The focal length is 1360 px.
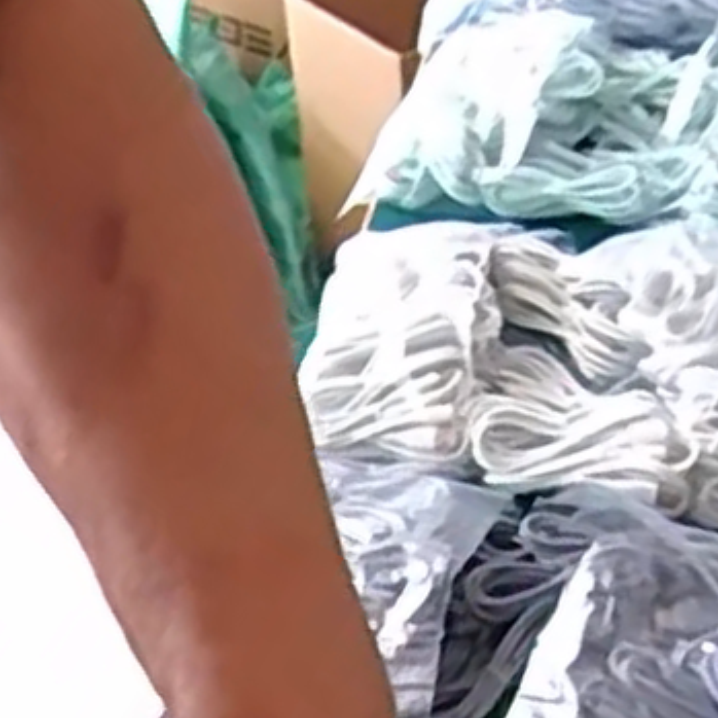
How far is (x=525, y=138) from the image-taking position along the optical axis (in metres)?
1.050

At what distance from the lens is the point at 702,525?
0.753m

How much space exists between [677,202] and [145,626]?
71.8cm

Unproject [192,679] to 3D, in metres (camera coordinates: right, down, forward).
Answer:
(-0.037, 0.071, 0.295)

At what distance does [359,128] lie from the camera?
6.015 ft

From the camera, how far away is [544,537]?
0.756 m

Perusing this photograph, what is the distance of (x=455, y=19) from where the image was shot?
1.217 m

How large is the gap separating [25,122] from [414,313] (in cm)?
53.5

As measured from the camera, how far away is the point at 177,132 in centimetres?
35.5

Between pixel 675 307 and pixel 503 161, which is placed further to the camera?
pixel 503 161

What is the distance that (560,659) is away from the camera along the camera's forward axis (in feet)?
2.095

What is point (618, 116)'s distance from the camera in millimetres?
1111

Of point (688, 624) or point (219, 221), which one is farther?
point (688, 624)

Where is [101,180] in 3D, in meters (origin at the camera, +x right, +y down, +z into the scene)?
(-0.063, -0.043, 0.332)

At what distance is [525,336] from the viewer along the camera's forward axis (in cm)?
92.4

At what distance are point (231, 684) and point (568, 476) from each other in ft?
1.681

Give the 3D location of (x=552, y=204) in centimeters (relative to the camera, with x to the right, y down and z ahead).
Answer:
(14.1, -11.2, 100.8)

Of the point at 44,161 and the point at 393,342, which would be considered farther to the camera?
the point at 393,342

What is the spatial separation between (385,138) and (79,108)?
77.6 cm

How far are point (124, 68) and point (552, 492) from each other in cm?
47.3

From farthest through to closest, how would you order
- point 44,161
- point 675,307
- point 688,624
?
point 675,307, point 688,624, point 44,161

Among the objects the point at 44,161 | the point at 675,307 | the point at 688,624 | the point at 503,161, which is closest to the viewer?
the point at 44,161
